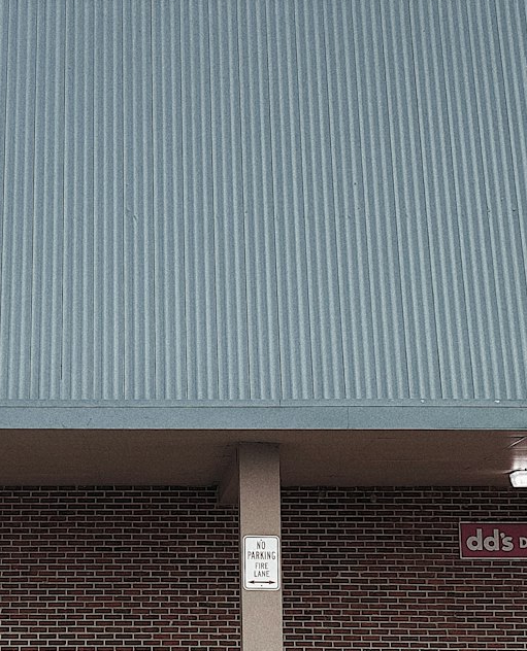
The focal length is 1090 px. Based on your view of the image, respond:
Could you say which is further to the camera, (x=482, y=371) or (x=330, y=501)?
(x=330, y=501)

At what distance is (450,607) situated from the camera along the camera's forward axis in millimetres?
13072

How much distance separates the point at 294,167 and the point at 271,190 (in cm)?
33

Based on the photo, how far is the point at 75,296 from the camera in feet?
32.8

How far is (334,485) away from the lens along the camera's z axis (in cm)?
1319

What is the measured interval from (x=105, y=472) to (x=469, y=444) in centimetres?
409

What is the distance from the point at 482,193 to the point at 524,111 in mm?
1008

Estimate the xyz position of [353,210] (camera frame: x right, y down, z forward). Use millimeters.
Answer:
(841, -1076, 10584)

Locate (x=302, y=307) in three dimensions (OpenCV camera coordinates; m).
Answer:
(0.36, -0.16, 10.13)

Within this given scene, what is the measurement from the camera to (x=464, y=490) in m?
13.5

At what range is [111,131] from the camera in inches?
423

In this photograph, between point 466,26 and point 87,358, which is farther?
point 466,26

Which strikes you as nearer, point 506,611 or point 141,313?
point 141,313

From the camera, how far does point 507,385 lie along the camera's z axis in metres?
9.83

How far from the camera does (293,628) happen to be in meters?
12.8

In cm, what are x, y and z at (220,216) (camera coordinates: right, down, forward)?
(-42, -102, 1047)

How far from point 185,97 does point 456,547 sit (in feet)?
20.6

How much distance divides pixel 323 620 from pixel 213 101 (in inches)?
242

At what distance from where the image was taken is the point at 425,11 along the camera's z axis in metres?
11.5

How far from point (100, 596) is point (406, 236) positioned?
5726 mm

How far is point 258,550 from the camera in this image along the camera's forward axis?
9947mm
